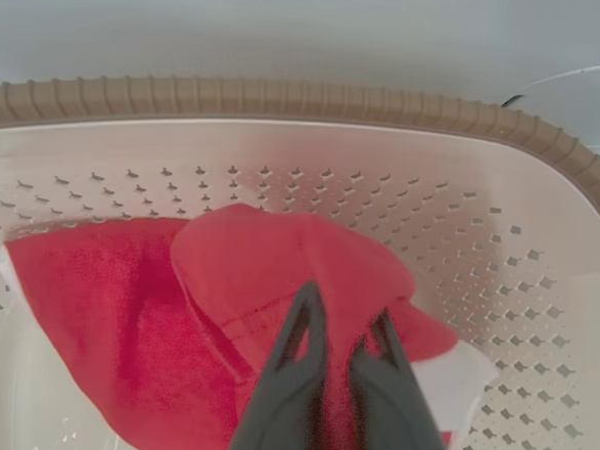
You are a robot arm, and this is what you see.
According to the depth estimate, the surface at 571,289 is 6.4 inches from the camera.
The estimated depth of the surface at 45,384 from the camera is 11.0 inches.
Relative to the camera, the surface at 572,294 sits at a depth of 6.4 inches.
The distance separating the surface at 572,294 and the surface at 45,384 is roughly 10.4 inches.
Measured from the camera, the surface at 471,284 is 8.1 inches away.
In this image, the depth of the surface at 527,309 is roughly 7.2 inches.
